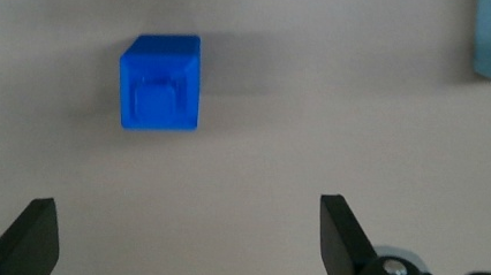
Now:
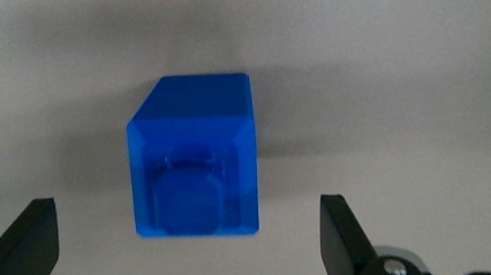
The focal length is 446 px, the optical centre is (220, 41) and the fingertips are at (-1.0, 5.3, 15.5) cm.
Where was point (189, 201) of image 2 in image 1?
[156, 103]
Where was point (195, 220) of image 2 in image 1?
[158, 114]
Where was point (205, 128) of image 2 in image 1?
[168, 61]
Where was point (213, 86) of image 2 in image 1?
[175, 42]
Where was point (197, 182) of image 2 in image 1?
[161, 91]
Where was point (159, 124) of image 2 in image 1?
[140, 58]
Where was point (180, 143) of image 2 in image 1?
[152, 69]
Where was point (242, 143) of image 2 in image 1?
[190, 71]
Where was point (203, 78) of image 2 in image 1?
[168, 37]
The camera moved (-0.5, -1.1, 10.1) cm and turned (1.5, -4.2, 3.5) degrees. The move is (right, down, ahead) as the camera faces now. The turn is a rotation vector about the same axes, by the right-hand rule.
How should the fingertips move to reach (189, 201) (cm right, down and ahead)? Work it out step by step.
In image 1: (156, 103)
Lens distortion: small
Without the rotation = (156, 103) rotated by (-1.5, 4.2, -3.5) degrees = (193, 117)
Disparity in y = 117 - 201 = -84 px
Pixels from centre = 117 - 41 = 76 px
Depth = (focal length * move down - pixels from centre * move ahead) / disparity = (446 * (-1.1) - 76 * 10.1) / (-84) = (-490.6 - 767.6) / (-84) = -1258.2 / (-84) = 15.0 cm
Right of the camera = (x - centre x) * depth / focal length = (189 - 220) * 15.0 / 446 = -1.0 cm
Down from the camera = (y - centre y) * depth / focal length = (201 - 41) * 15.0 / 446 = 5.4 cm
From the fingertips = (right, down, depth) - fingertips = (-1.0, 5.4, 15.0) - (-1.0, 5.3, 15.5) = (0.0, 0.1, -0.5) cm
Between the fingers? yes
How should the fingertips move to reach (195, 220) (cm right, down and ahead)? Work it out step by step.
In image 1: (158, 114)
Lens distortion: small
Without the rotation = (158, 114) rotated by (-1.5, 4.2, -3.5) degrees = (196, 128)
Disparity in y = 128 - 220 = -92 px
Pixels from centre = 128 - 41 = 87 px
Depth = (focal length * move down - pixels from centre * move ahead) / disparity = (446 * (-1.1) - 87 * 10.1) / (-92) = (-490.6 - 878.7) / (-92) = -1369.3 / (-92) = 14.9 cm
Right of the camera = (x - centre x) * depth / focal length = (195 - 220) * 14.9 / 446 = -0.8 cm
Down from the camera = (y - centre y) * depth / focal length = (220 - 41) * 14.9 / 446 = 6.0 cm
From the fingertips = (right, down, depth) - fingertips = (-0.8, 6.0, 14.9) - (-1.0, 5.3, 15.5) = (0.2, 0.7, -0.6) cm
Between the fingers? yes
